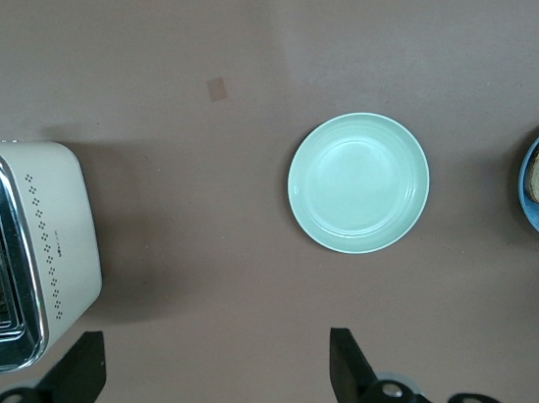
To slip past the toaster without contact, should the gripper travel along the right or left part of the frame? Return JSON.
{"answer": "right"}
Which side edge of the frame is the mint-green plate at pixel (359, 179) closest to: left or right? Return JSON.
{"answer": "right"}
